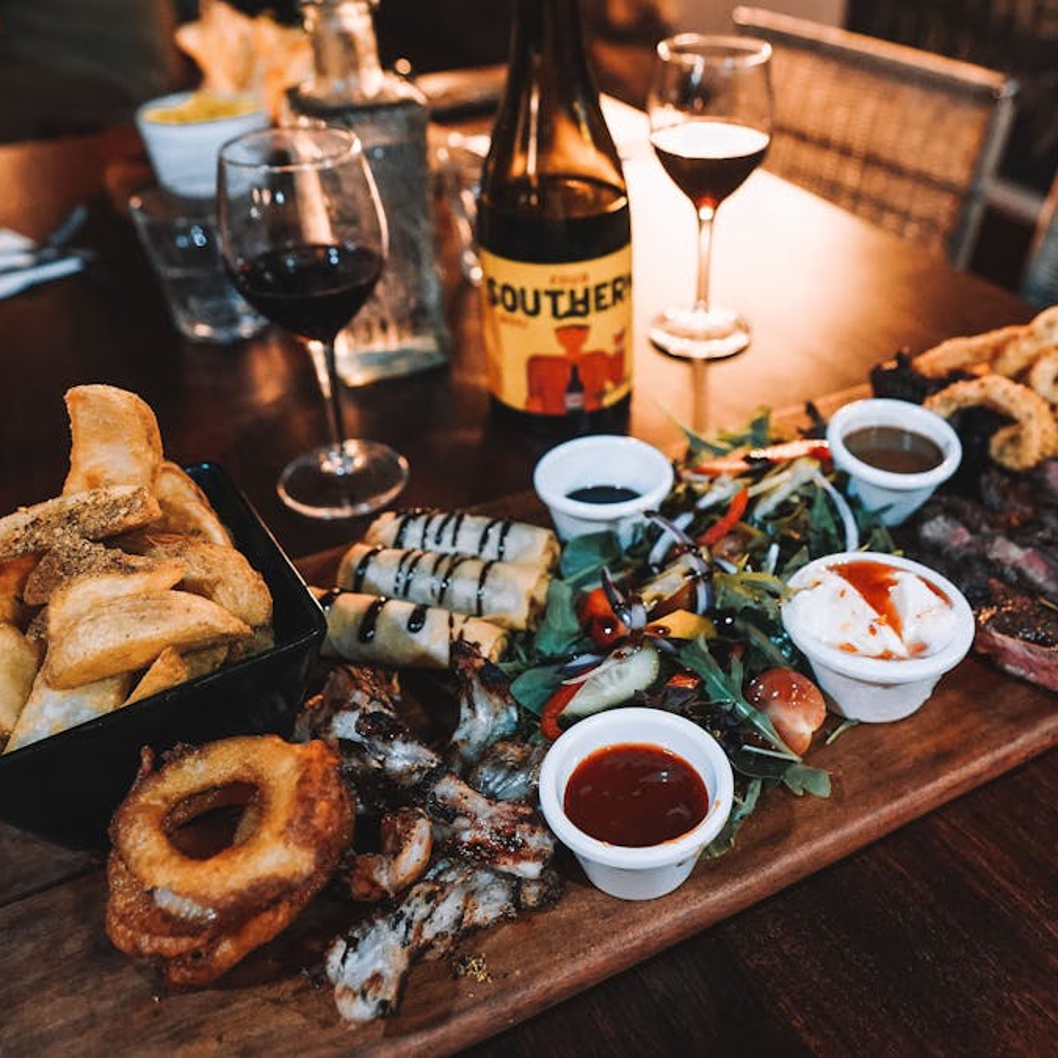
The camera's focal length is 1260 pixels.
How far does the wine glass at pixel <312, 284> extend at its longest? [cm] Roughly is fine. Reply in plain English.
The actual length of the wine glass at pixel <312, 284> is close to 18 centimetres.

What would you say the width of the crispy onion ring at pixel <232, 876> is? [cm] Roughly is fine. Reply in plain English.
The span of the crispy onion ring at pixel <232, 876> from edge to edge is 9 centimetres.

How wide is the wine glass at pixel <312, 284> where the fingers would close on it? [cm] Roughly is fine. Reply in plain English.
The width of the wine glass at pixel <312, 284> is 6 centimetres.

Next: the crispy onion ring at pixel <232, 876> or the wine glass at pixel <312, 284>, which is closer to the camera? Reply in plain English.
Checking the crispy onion ring at pixel <232, 876> against the wine glass at pixel <312, 284>, the one with less depth is the crispy onion ring.

